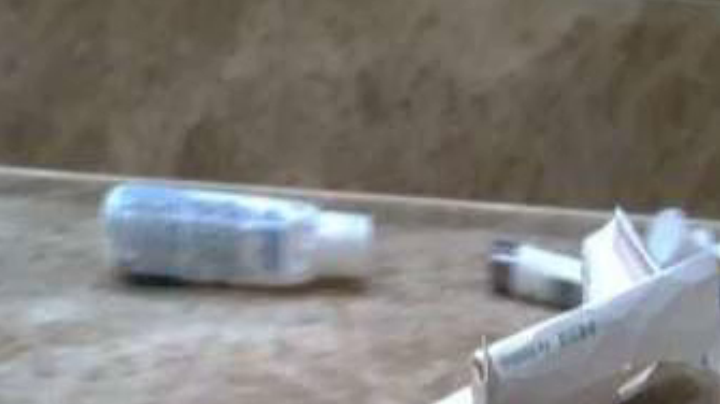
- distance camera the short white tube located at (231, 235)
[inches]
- about 14.2 in
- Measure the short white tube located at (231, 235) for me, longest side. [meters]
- about 0.136 m
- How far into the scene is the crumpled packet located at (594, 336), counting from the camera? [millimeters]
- about 263 mm
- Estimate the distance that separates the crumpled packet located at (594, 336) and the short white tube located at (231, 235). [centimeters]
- about 19.6 cm
